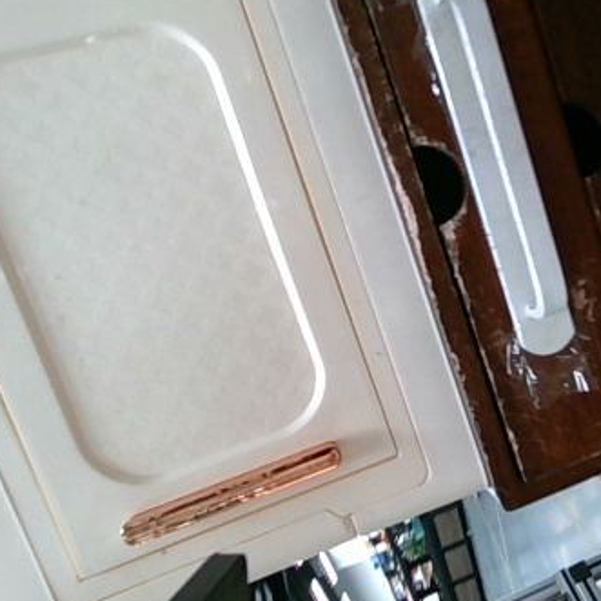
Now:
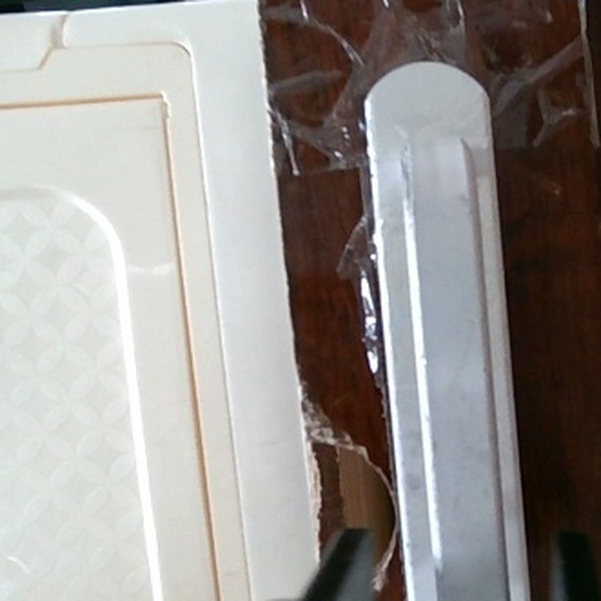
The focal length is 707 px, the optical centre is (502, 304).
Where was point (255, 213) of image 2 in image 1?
[314, 20]
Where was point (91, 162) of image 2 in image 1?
out of view
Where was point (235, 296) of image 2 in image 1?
[313, 88]
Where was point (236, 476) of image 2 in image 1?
[344, 227]
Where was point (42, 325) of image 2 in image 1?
[165, 137]
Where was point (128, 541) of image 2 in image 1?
[272, 294]
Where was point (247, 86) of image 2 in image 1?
out of view
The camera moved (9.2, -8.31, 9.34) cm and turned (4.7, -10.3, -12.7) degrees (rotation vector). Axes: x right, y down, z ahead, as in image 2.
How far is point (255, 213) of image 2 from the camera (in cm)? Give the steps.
Match in image 1: (314, 20)
Lens distortion: small
With the camera's turn undone = (314, 20) rotated by (-4.7, 10.3, 12.7) degrees = (504, 72)
Parallax in x = 504 - 255 = 249 px
Pixels from centre = 504 - 502 = 2 px
Depth = (focal length * move right - pixels from centre * move ahead) / parallax = (707 * 9.2 - 2 * 9.34) / 249 = (6504.4 - 18.68) / 249 = 6485.72 / 249 = 26.0 cm
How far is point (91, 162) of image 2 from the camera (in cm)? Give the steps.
Match in image 1: out of view, so can't triangulate
Depth ~ 25.7 cm
